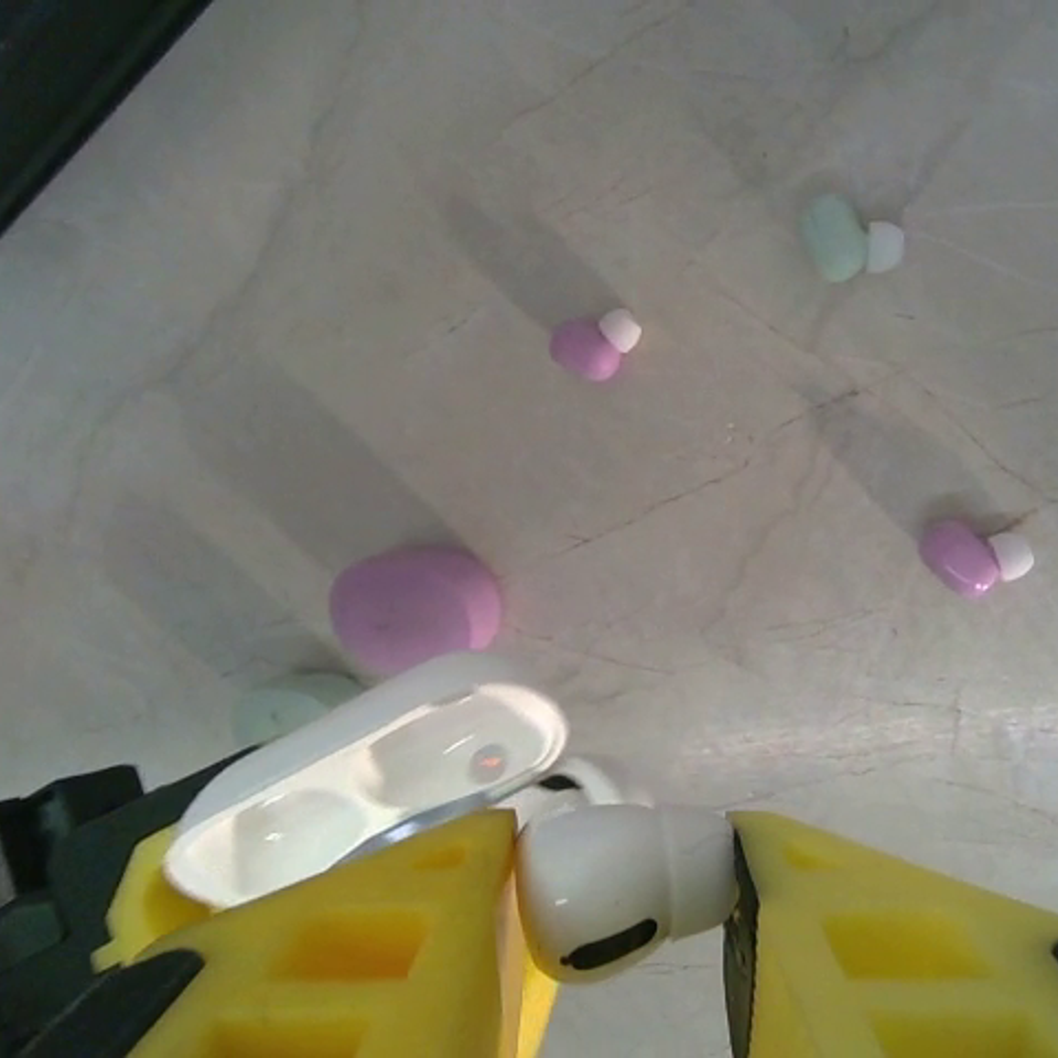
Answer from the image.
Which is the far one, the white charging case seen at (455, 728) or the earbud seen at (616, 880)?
the white charging case
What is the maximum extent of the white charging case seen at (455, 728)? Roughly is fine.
about 56 mm
